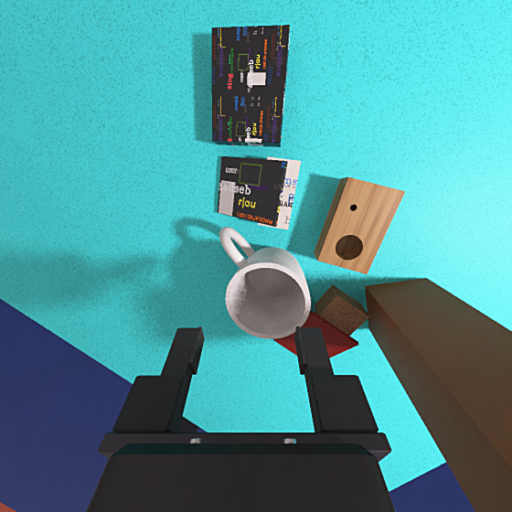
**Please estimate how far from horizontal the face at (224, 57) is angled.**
0°.

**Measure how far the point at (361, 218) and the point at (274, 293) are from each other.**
5 inches.

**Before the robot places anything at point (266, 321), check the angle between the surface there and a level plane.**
88°.

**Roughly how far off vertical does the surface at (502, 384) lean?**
0°.

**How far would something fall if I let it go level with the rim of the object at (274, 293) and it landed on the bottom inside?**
3 inches.

